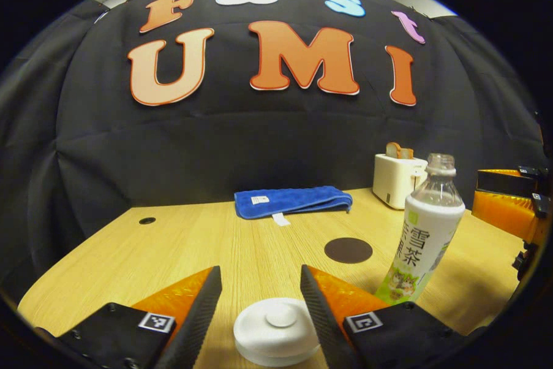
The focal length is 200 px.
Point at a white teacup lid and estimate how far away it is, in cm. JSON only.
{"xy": [284, 331], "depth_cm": 13.3}
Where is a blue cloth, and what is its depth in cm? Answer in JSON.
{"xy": [319, 198], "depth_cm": 59.4}
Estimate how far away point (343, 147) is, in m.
0.630
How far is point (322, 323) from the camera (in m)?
0.077
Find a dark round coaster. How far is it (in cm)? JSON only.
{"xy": [346, 250], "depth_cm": 35.5}
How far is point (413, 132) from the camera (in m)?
0.605
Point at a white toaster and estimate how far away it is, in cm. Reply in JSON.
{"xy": [398, 173], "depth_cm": 47.7}
